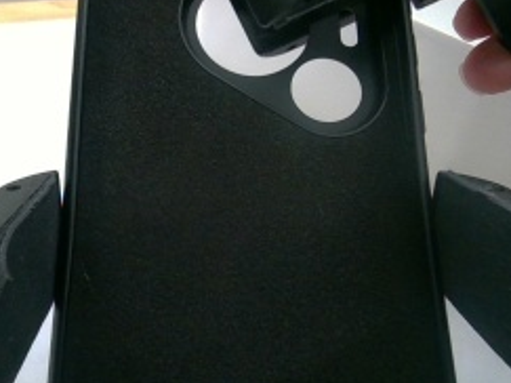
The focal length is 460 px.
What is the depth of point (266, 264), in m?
0.085
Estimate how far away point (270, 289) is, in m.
0.083
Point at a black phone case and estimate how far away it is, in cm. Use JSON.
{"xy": [251, 316], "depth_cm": 8.2}
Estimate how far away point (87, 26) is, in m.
0.103
